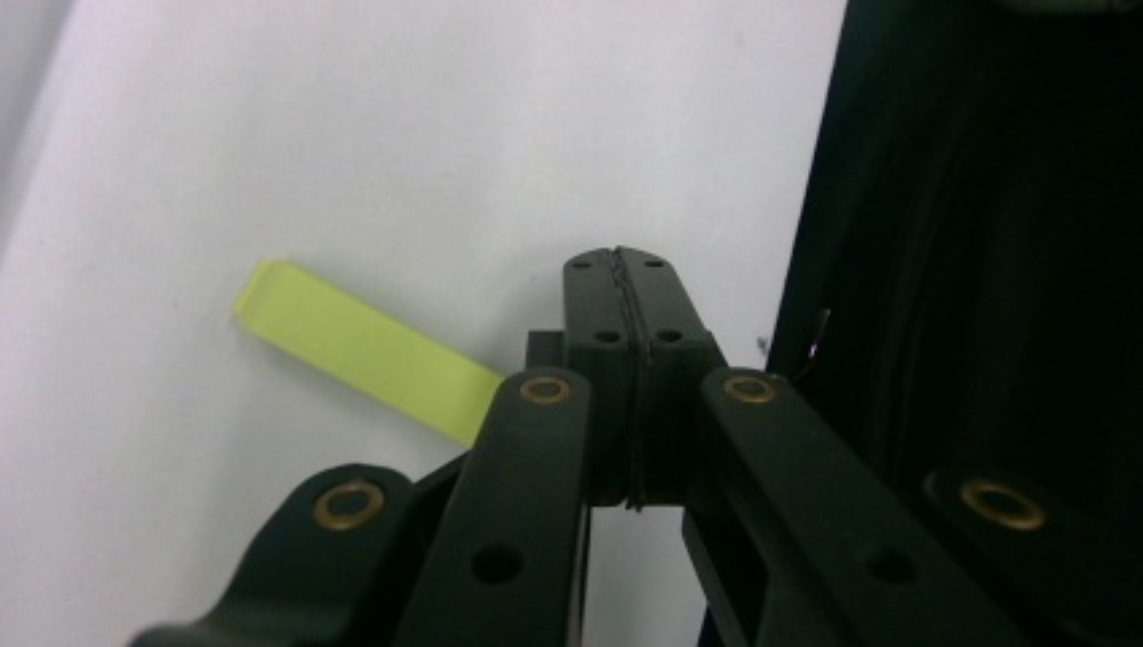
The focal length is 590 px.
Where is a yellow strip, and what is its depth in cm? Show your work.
Pixel: (295, 311)
Endpoints: (347, 384), (384, 315)
Size in the image = √((384 − 347)² + (384 − 315)²) = 78 px
Real size ≈ 1.3 cm
Distance from the camera = focal length × real size / size in the image = 590 × 1.3 / 78 = 9.8 cm
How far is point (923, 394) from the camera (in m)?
0.173
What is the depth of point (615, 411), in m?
0.081
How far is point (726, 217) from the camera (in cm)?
11.8
